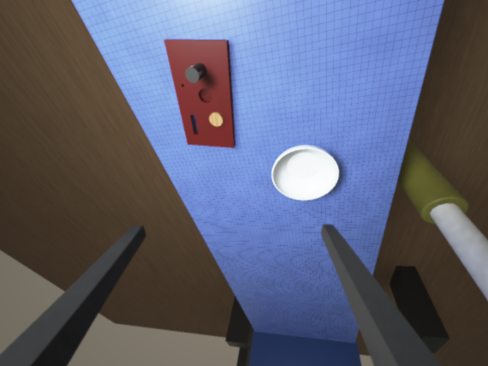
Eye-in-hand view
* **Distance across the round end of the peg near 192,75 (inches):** 0.9
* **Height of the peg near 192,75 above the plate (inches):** 1.6
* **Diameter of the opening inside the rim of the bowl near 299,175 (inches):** 5.4
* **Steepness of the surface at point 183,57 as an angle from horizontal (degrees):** 0
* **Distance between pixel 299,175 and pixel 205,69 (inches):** 11.8
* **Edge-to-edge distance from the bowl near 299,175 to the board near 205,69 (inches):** 3.8
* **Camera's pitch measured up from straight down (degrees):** 41
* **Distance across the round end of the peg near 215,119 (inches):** 1.1
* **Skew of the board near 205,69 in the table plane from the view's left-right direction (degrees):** 88
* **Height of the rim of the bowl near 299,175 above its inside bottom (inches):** 1.5
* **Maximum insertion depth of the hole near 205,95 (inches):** 0.4
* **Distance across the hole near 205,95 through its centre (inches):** 1.1
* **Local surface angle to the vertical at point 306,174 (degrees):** 89
